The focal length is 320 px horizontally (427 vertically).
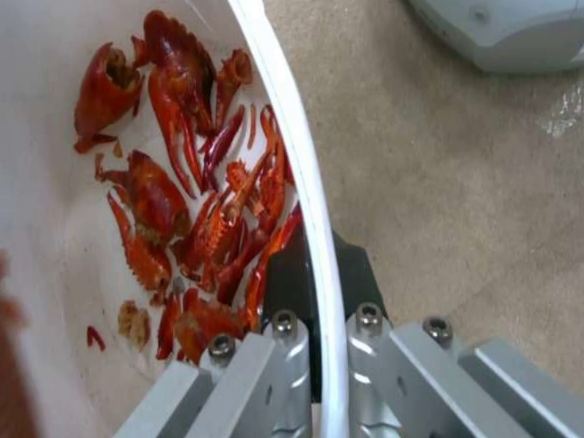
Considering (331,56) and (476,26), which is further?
(331,56)

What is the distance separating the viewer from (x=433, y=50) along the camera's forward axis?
74.5 cm

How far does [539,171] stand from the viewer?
0.665 m

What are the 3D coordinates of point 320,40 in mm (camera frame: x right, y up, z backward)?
(76, 354, -851)

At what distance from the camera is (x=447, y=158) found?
2.386 ft

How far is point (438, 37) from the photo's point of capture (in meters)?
0.738

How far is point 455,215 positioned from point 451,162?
88 millimetres

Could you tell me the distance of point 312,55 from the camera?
856mm

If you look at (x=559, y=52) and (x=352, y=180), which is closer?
(x=559, y=52)

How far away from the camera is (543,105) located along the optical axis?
2.177 ft

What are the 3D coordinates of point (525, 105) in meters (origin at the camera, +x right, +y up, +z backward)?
(0.485, 0.178, -0.675)

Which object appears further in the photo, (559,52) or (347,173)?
(347,173)

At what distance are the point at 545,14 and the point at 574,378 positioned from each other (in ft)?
1.676

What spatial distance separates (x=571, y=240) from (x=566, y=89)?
0.225 m

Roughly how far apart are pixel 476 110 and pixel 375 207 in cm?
26.6

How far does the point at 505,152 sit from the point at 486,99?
0.095 m

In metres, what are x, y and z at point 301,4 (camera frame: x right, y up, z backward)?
(0.028, 0.437, -0.874)

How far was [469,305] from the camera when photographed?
69.7cm

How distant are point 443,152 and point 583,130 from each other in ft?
0.812

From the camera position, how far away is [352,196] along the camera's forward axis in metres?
0.792

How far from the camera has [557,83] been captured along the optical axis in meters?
0.653
